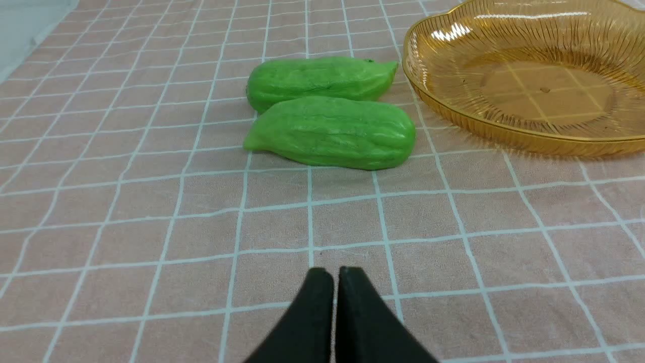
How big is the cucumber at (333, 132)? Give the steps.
Actual size ≈ 12.3 cm
Endpoints: (252, 125), (415, 139)
Apparent size = √((415 − 252)² + (139 − 125)²) = 164 px
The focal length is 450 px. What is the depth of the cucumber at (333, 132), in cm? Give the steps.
Distance from the camera = focal length × actual size ÷ apparent size = 450 × 12.3 ÷ 164 = 33.8 cm
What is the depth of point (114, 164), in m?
0.367
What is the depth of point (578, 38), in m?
0.433
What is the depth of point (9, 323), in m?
0.260
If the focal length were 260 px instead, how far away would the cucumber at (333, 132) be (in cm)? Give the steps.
Distance from the camera = focal length × actual size ÷ apparent size = 260 × 12.3 ÷ 164 = 19.5 cm
